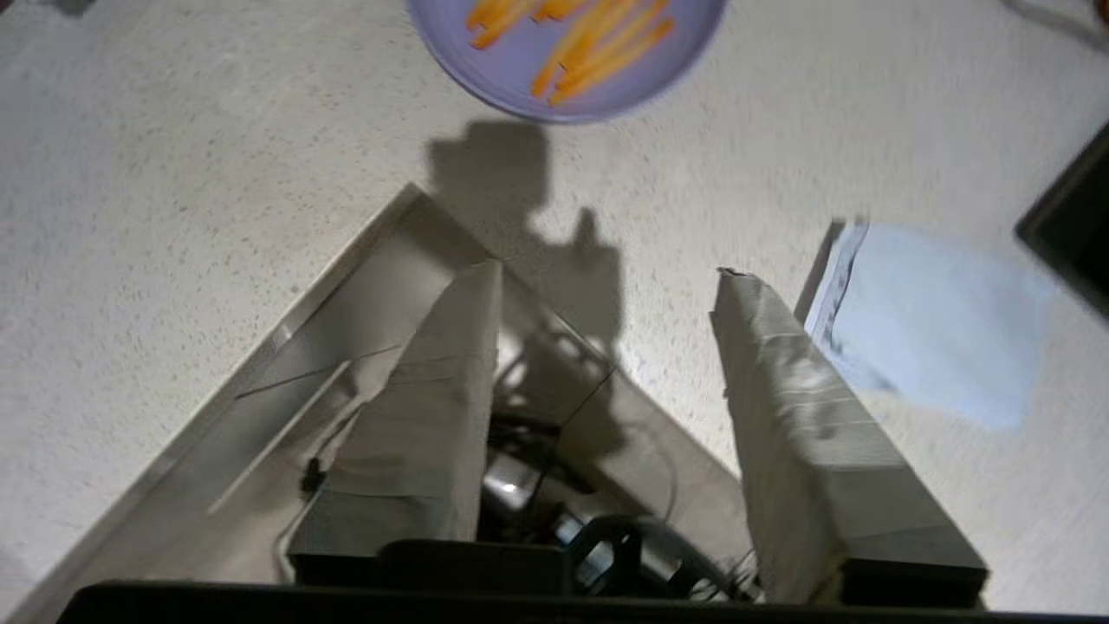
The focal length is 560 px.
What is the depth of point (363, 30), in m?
0.333
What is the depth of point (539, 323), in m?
0.359
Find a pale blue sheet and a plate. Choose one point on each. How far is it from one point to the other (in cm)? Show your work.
Pale blue sheet: at (936, 321), depth ≈ 36.9 cm
Plate: at (520, 73), depth ≈ 34.7 cm
Offset across the image ≈ 31.6 cm
Depth offset = 36.9 - 34.7 = 2.2 cm
Straight-line distance = √(offset across the image² + depth offset²) = √(31.6² + 2.2²) = 31.7 cm
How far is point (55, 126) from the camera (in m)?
0.325
